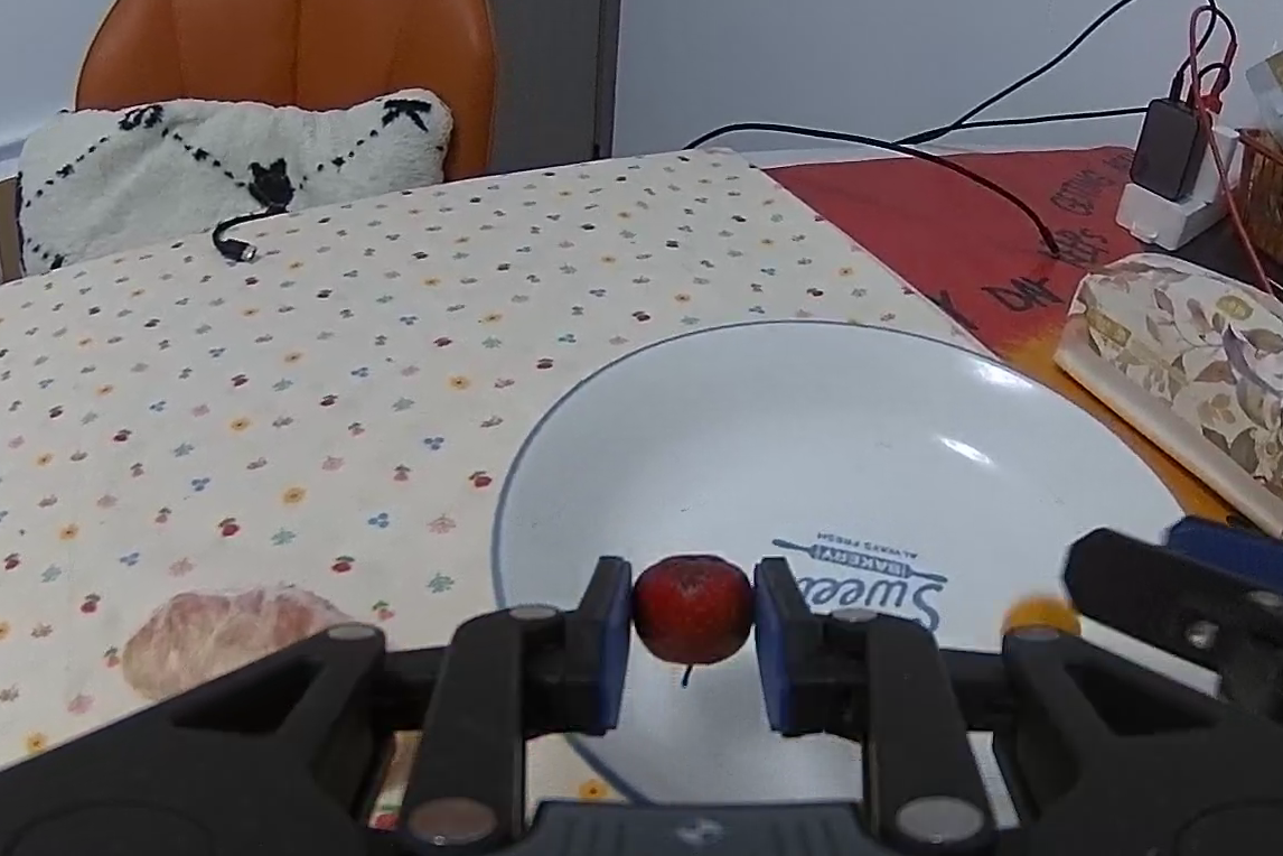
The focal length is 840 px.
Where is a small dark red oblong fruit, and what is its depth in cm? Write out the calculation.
Position in the image: (691, 604)
Edge pixels: (694, 555), (694, 664)
Apparent size = 664 - 555 = 109 px
Actual size ~ 1.9 cm
Distance from the camera = focal length * actual size / apparent size = 840 * 1.9 / 109 = 14.6 cm
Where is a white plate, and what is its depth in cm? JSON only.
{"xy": [920, 483], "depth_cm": 27.9}
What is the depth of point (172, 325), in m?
0.34
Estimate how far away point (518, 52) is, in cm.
166.1
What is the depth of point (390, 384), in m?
0.32
